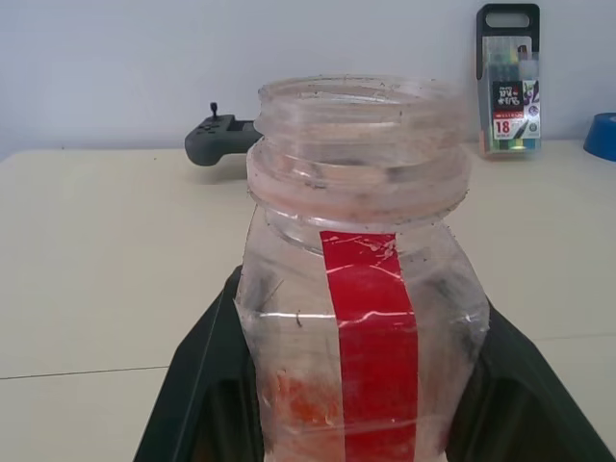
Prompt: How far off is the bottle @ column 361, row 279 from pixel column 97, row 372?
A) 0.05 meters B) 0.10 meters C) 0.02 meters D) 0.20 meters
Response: D) 0.20 meters

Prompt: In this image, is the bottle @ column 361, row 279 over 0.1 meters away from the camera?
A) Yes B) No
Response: B) No

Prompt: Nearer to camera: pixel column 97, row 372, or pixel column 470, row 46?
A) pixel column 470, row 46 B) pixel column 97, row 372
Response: B) pixel column 97, row 372

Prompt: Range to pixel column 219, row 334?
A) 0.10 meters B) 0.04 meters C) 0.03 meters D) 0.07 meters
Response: D) 0.07 meters

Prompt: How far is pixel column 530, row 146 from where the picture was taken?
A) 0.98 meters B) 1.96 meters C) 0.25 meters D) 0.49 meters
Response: D) 0.49 meters

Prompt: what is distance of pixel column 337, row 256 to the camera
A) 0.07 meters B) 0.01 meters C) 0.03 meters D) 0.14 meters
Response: A) 0.07 meters

